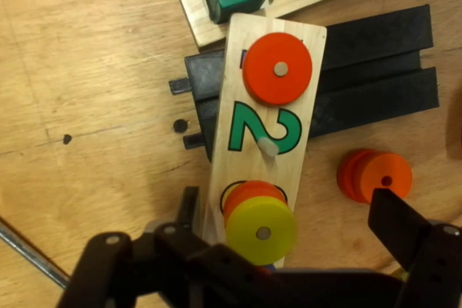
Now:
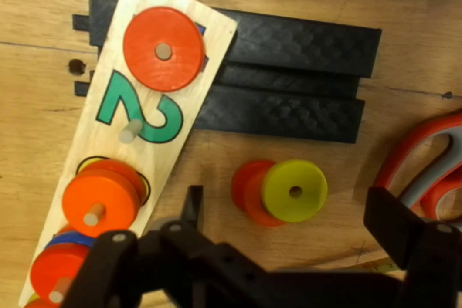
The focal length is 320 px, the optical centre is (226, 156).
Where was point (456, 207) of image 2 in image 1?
out of view
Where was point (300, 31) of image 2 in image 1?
[361, 28]
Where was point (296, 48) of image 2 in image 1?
[364, 44]
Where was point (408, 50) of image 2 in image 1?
[450, 14]
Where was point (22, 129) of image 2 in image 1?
[148, 195]
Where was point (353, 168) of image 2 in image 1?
[439, 130]
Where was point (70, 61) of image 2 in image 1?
[174, 123]
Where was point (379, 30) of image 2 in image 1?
[427, 5]
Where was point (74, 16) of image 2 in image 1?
[170, 83]
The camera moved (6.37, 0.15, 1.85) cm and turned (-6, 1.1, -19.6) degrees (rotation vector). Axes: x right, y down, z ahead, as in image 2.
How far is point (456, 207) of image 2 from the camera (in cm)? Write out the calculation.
Same point in image 1: out of view, so can't triangulate
Depth by eye ≈ 21.9 cm
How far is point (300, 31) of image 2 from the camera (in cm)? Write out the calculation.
Same point in image 1: (361, 28)
Lens distortion: small
Corrected for the turn = (361, 28) rotated by (6, -1.1, 19.6) degrees = (401, 44)
Disparity in x = 401 - 300 = 101 px
Pixels from centre = 401 - 226 = 175 px
Depth = (focal length · move right - pixels from centre · move ahead) / disparity = (320 · 6.37 - 175 · 1.85) / 101 = (2038.4 - 323.75) / 101 = 1714.65 / 101 = 17.0 cm
